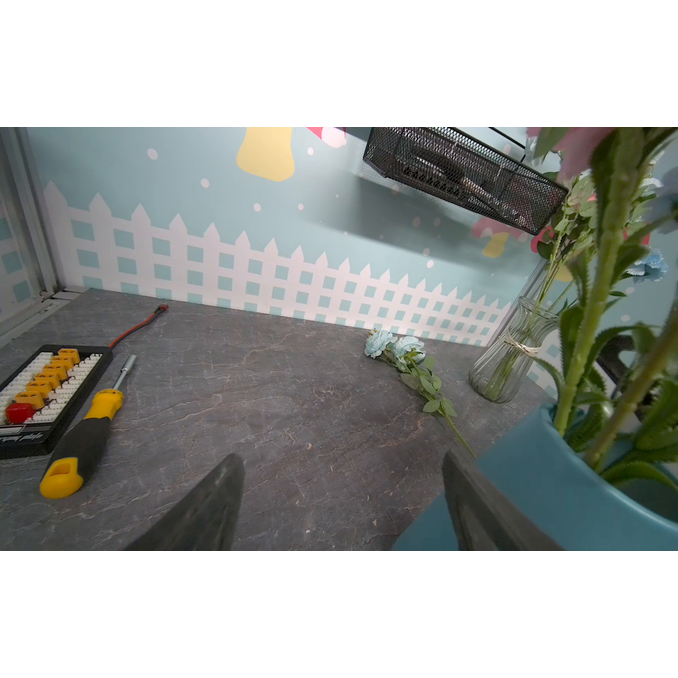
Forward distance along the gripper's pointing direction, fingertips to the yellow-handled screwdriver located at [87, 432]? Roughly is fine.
10 cm along the approach axis.
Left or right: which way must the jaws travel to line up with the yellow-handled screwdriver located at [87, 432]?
Left for the yellow-handled screwdriver located at [87, 432].
